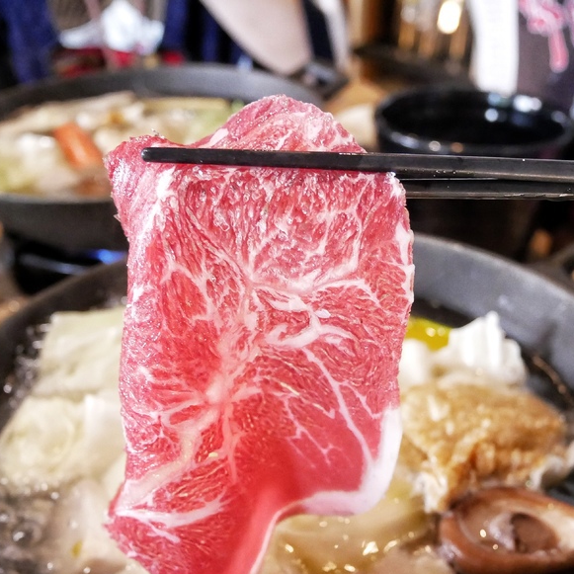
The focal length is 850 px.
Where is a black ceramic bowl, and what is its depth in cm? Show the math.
Location: (474, 137)
Edge pixels: (404, 91), (537, 214)
Apparent size = sqrt((537 - 404)^2 + (214 - 91)^2) = 181 px
Physical size ≈ 10.3 cm
Distance = focal length * physical size / apparent size = 850 * 10.3 / 181 = 48.4 cm
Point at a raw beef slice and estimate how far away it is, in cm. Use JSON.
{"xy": [253, 348], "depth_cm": 23.6}
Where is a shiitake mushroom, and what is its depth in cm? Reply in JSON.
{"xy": [521, 540], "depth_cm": 27.7}
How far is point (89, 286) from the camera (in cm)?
36.2
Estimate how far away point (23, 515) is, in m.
0.306
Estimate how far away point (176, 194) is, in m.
0.207
